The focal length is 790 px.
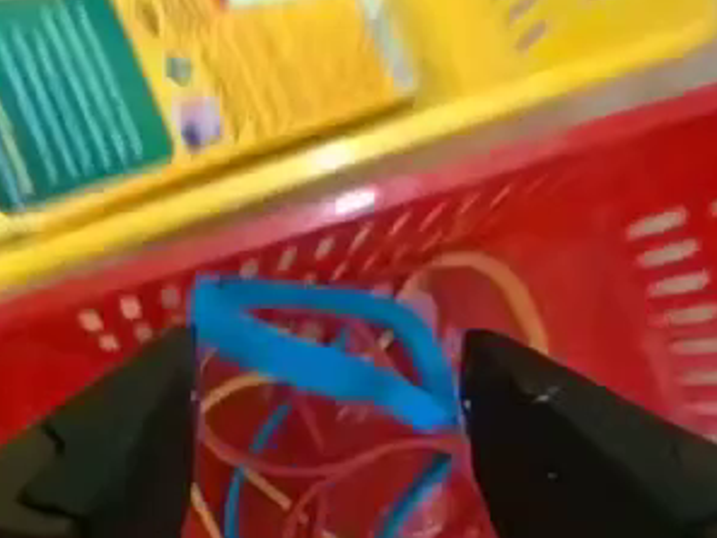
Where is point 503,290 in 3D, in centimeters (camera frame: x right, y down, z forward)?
(3.2, 0.5, 18.5)

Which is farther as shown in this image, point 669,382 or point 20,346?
point 669,382

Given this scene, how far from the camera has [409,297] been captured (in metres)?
0.178

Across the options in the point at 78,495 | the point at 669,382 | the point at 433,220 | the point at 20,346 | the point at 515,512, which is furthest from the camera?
the point at 669,382

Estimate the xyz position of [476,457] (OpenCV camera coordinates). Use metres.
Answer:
(0.015, 0.024, 0.105)

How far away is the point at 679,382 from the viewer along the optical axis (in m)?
0.191

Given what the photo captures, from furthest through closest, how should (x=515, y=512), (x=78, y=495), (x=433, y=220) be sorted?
(x=433, y=220), (x=515, y=512), (x=78, y=495)

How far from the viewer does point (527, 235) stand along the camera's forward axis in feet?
0.616

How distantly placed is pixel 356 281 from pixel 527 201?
3.9 cm

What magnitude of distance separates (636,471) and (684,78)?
0.531 ft

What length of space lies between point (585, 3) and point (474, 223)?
0.167ft

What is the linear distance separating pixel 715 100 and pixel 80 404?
0.382 ft

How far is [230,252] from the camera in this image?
0.119 m

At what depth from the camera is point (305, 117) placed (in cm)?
15.6

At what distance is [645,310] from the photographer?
0.629 ft

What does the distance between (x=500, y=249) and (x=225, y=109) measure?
0.245 feet

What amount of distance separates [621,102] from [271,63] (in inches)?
3.67

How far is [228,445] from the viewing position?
0.536ft

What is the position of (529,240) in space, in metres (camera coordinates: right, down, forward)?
(0.039, -0.007, 0.188)

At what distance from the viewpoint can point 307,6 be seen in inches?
6.37

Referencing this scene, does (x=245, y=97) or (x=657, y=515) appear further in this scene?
(x=245, y=97)

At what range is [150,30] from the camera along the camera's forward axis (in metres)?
0.139

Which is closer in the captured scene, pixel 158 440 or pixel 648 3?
pixel 158 440
